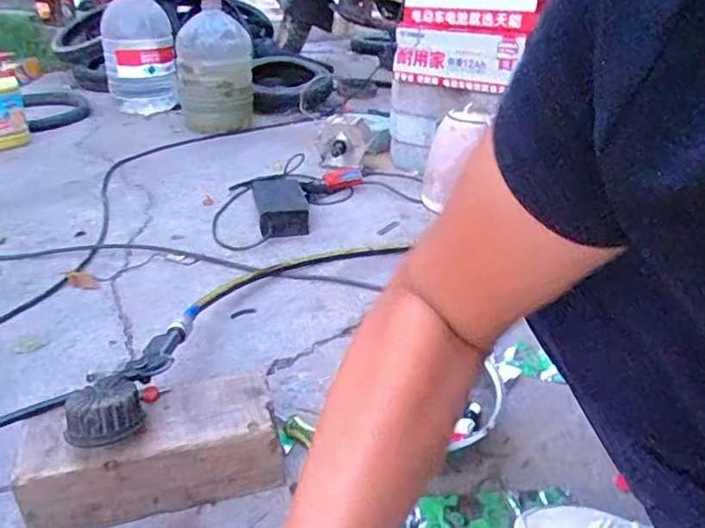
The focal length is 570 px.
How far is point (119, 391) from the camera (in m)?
0.607
